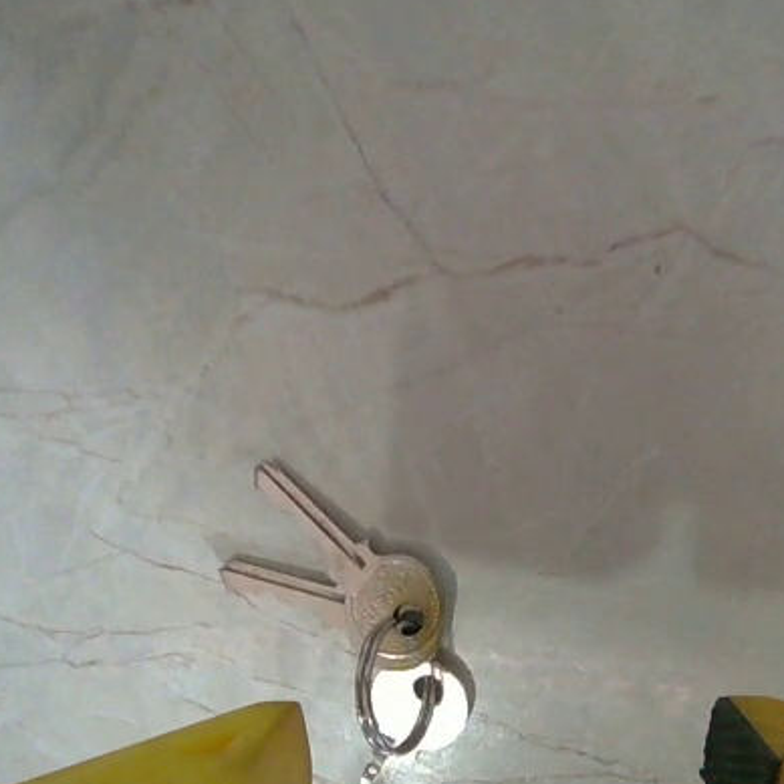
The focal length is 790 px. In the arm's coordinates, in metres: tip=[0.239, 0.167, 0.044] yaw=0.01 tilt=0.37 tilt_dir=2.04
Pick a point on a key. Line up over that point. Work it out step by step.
Key: at (369, 585)
Going straight down, the gripper lands at: (544, 636)
Offset right in the picture ~ -0.029 m
Offset up in the picture ~ 0.007 m
Picture right, in the arm's axes = (cos(yaw), sin(yaw)) = (cos(0.01), sin(0.01)) = (1.000, 0.010)
Picture up, in the arm's axes = (-sin(yaw), cos(yaw)) = (-0.010, 1.000)
Move = offset right * picture right + offset up * picture up = -0.029 * (1.000, 0.010) + 0.007 * (-0.010, 1.000) = (-0.029, 0.007) m
New position = tip + move = (0.239, 0.167) + (-0.029, 0.007) = (0.210, 0.174) m
Length of the move = sqrt((-0.029)**2 + 0.007**2) = 0.030 m
Lined up already (within 0.02 m)? 0.030 >= 0.02, so no
